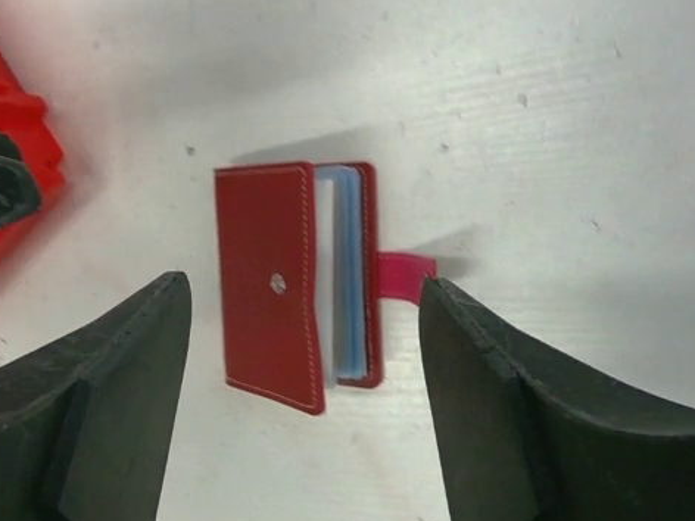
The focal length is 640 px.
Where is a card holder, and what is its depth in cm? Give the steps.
Location: (304, 262)
Edges: (321, 165), (333, 384)
Size in pixels = sqrt((333 - 321)**2 + (384 - 165)**2) = 219 px
Physical size ~ 9.7 cm
Distance from the camera = focal length * physical size / size in pixels = 640 * 9.7 / 219 = 28.3 cm
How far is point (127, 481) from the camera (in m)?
0.100
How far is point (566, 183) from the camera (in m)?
0.257
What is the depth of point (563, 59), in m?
0.254
